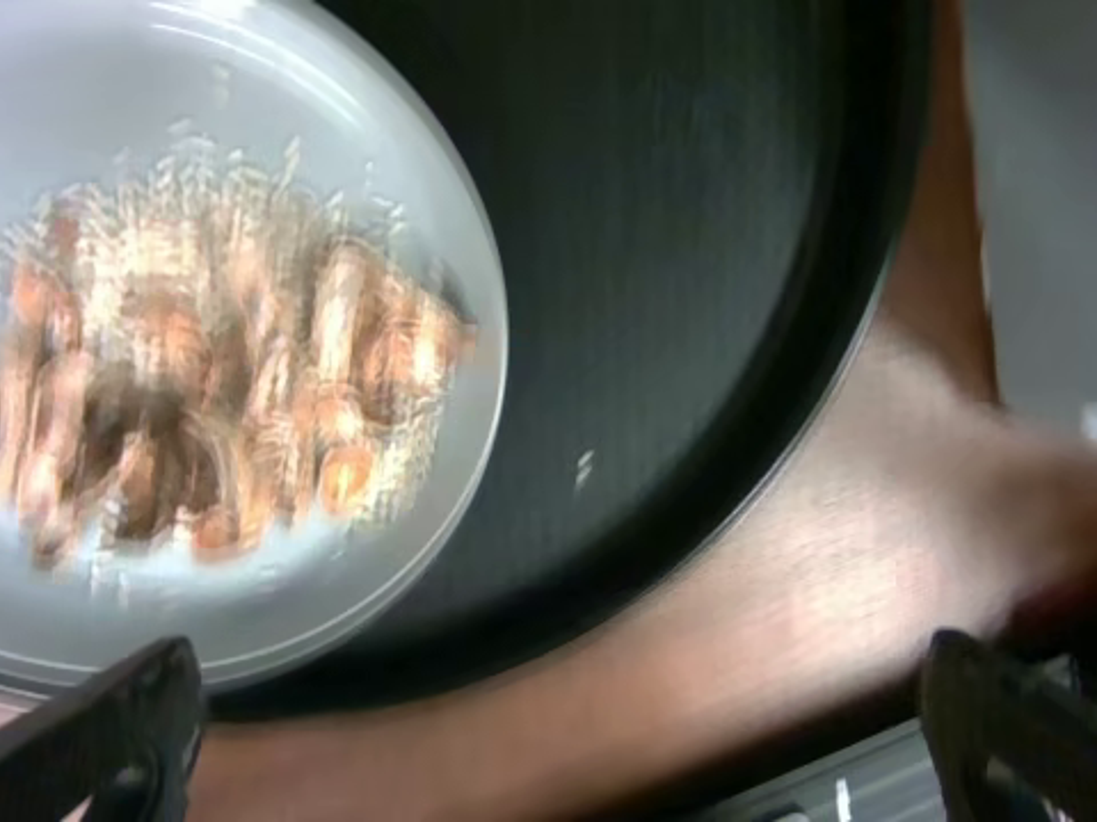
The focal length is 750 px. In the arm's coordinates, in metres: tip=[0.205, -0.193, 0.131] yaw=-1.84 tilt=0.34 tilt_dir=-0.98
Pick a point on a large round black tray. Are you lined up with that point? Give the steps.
Large round black tray: at (725, 252)
Spot straight below the gripper: (465, 434)
Offset right in the picture ≈ 0.083 m
Offset up in the picture ≈ 0.055 m
Picture right, in the arm's axes = (cos(yaw), sin(yaw)) = (cos(-1.84), sin(-1.84)) = (-0.266, -0.964)
Picture up, in the arm's axes = (-sin(yaw), cos(yaw)) = (0.964, -0.266)
Move = offset right · picture right + offset up · picture up = 0.083 · (-0.266, -0.964) + 0.055 · (0.964, -0.266) = (0.031, -0.095) m
New position = tip + move = (0.205, -0.193) + (0.031, -0.095) = (0.236, -0.288) m
Distance to move = √(0.031² + (-0.095)²) = 0.100 m
Lined up (within 0.02 m)? 0.100 ≥ 0.02, so no
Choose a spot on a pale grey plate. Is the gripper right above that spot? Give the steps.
Pale grey plate: at (435, 218)
Spot straight below the gripper: (465, 434)
Offset right in the picture ≈ -0.007 m
Offset up in the picture ≈ 0.064 m
Picture right, in the arm's axes = (cos(yaw), sin(yaw)) = (cos(-1.84), sin(-1.84)) = (-0.266, -0.964)
Picture up, in the arm's axes = (-sin(yaw), cos(yaw)) = (0.964, -0.266)
Move = offset right · picture right + offset up · picture up = -0.007 · (-0.266, -0.964) + 0.064 · (0.964, -0.266) = (0.064, -0.010) m
New position = tip + move = (0.205, -0.193) + (0.064, -0.010) = (0.269, -0.203) m
Distance to move = √(0.064² + (-0.010)²) = 0.065 m
Lined up (within 0.02 m)? 0.065 ≥ 0.02, so no
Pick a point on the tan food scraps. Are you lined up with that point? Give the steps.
Tan food scraps: at (179, 391)
Spot straight below the gripper: (465, 434)
Offset right in the picture ≈ -0.076 m
Offset up in the picture ≈ 0.019 m
Picture right, in the arm's axes = (cos(yaw), sin(yaw)) = (cos(-1.84), sin(-1.84)) = (-0.266, -0.964)
Picture up, in the arm's axes = (-sin(yaw), cos(yaw)) = (0.964, -0.266)
Move = offset right · picture right + offset up · picture up = -0.076 · (-0.266, -0.964) + 0.019 · (0.964, -0.266) = (0.039, 0.068) m
New position = tip + move = (0.205, -0.193) + (0.039, 0.068) = (0.244, -0.125) m
Distance to move = √(0.039² + 0.068²) = 0.078 m
Lined up (within 0.02 m)? 0.078 ≥ 0.02, so no
